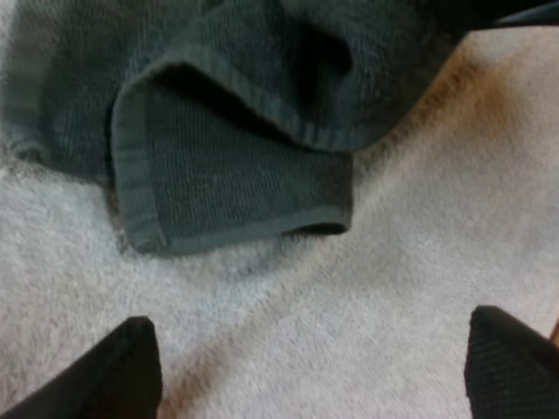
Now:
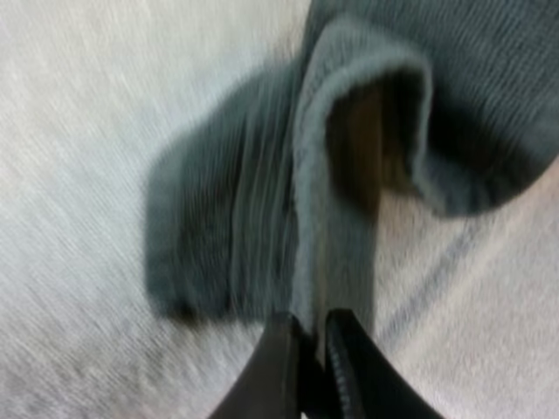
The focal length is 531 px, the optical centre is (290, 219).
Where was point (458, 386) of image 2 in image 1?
[339, 315]
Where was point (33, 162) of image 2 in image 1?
out of view
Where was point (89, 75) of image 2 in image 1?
out of view
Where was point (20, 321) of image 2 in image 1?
out of view
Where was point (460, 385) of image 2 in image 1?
[340, 314]
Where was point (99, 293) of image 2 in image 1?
out of view
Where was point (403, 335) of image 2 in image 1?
[284, 254]
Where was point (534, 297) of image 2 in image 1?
[419, 233]
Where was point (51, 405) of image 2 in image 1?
out of view
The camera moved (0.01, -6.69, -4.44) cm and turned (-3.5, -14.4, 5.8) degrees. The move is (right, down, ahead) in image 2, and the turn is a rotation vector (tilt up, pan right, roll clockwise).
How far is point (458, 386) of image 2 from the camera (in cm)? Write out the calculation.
Match in image 1: (339, 315)
Lens distortion: small
Corrected for the turn = (339, 315) rotated by (3.5, 14.4, -5.8) degrees = (487, 274)
Disparity in y = 274 - 386 = -112 px
Pixels from centre = 274 - 219 = 55 px
Depth = (focal length * move down - pixels from centre * move ahead) / disparity = (531 * (-6.69) - 55 * (-4.44)) / (-112) = (-3552.39 - (-244.2)) / (-112) = -3308.19 / (-112) = 29.5 cm
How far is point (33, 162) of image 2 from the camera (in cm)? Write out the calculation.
Match in image 1: out of view, so can't triangulate
Depth by eye: about 28.8 cm
